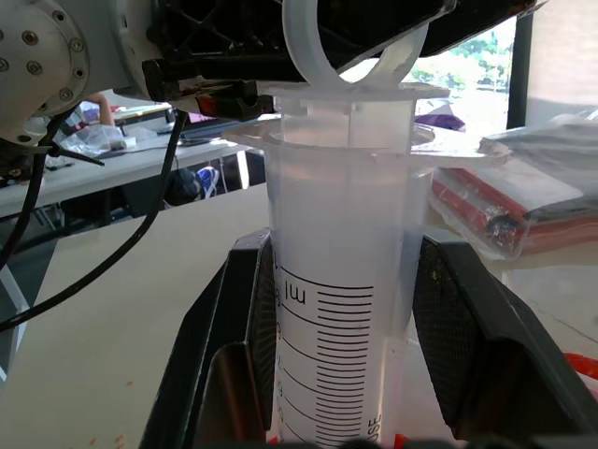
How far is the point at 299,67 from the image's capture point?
0.229 ft

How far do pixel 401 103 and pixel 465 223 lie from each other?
36.4 cm

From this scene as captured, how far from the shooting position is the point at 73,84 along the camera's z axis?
0.537 ft

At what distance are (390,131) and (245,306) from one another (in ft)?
0.138

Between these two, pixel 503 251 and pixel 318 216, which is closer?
pixel 318 216

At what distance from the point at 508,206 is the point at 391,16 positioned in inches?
13.46

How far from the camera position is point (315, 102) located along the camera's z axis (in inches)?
2.76

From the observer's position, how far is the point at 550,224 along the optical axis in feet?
1.120

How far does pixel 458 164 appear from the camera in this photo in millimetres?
69

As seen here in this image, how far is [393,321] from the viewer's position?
0.084 meters

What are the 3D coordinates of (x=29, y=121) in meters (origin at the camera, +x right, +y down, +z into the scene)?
(-0.124, -0.048, 0.171)

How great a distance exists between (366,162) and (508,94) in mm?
1084

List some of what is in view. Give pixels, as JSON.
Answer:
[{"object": "clear graduated plastic syringe", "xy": [340, 308]}]

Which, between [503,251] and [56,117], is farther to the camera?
[503,251]

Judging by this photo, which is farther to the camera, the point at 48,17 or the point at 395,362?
the point at 48,17

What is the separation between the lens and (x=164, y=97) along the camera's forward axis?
0.367 feet

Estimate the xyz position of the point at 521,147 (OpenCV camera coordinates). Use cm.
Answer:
(26.4, -8.9, 43.0)

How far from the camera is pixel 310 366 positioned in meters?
0.088
